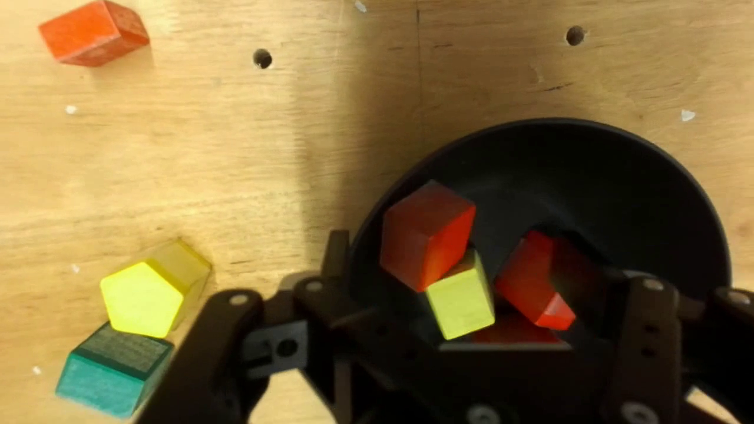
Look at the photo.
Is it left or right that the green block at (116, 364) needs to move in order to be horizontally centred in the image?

right

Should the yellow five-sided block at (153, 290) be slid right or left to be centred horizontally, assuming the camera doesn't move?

right

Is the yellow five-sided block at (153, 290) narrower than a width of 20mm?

no

